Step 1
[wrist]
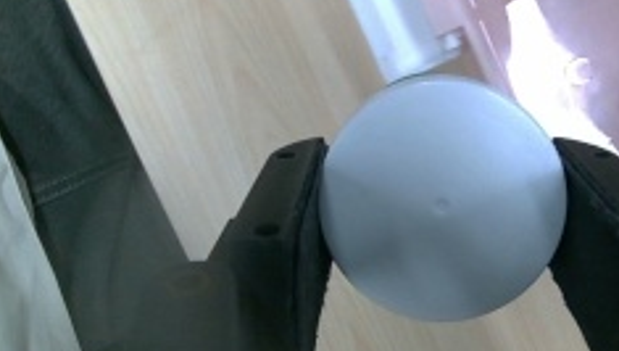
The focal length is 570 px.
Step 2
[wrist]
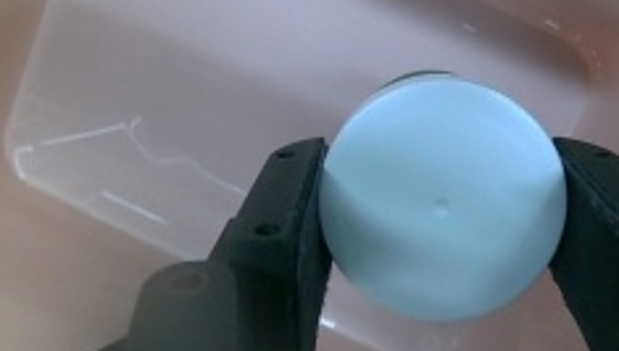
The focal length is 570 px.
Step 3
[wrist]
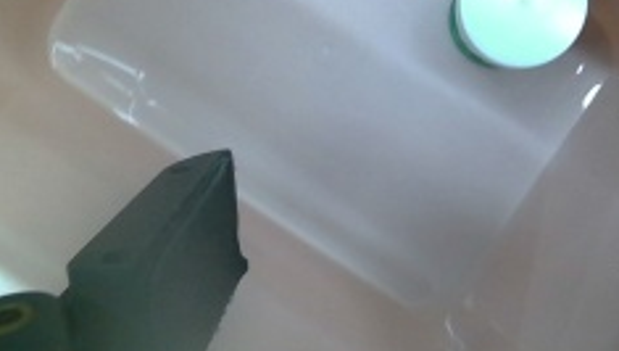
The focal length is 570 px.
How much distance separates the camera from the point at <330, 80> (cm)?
23.7

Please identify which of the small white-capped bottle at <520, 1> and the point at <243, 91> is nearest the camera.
small white-capped bottle at <520, 1>

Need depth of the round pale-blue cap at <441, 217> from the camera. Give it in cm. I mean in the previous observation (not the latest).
8.9

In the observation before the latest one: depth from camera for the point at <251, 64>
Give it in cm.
22.3

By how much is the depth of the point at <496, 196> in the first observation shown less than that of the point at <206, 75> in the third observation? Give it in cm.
15.8

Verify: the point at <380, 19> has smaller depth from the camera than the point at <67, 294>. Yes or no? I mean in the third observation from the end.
yes

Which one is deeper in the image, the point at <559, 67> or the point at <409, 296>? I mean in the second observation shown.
point at <559, 67>

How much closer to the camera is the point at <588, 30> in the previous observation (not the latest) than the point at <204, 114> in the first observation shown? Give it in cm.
12.6

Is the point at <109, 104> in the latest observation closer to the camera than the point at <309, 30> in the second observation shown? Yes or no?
no

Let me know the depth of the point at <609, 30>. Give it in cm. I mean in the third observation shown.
21.4

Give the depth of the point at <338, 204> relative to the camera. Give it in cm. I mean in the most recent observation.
24.3

